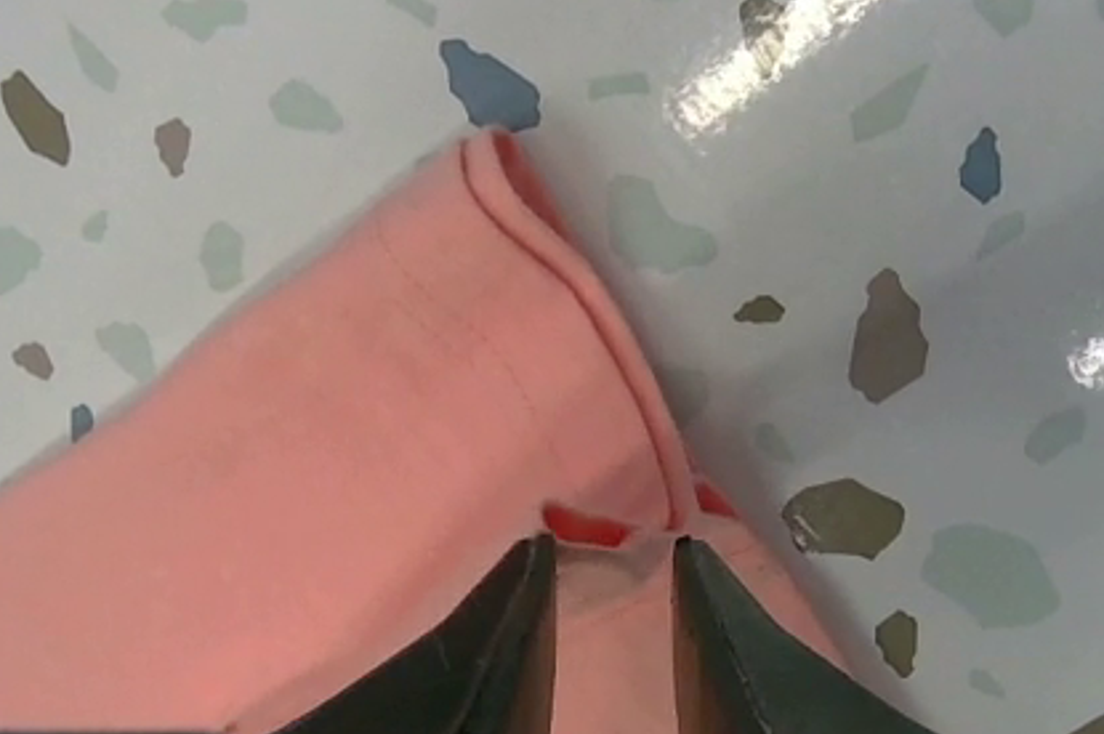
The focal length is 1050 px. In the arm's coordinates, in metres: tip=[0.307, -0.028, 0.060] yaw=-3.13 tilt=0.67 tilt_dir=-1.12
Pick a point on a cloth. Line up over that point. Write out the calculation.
Cloth: pixel (442, 397)
Where the gripper would land: (691, 473)
Gap right in the picture ≈ -0.049 m
Gap up in the picture ≈ 0.011 m
Picture right, in the arm's axes = (cos(yaw), sin(yaw)) = (cos(-3.13), sin(-3.13)) = (-1.000, -0.012)
Picture up, in the arm's axes = (-sin(yaw), cos(yaw)) = (0.012, -1.000)
Move = gap right × picture right + gap up × picture up = -0.049 × (-1.000, -0.012) + 0.011 × (0.012, -1.000) = (0.049, -0.010) m
Goal = tip + move = (0.307, -0.028) + (0.049, -0.010) = (0.356, -0.038) m
Length of the move = √(0.049² + (-0.010)²) = 0.050 m
Lined up already (within 0.02 m)? 0.050 ≥ 0.02, so no
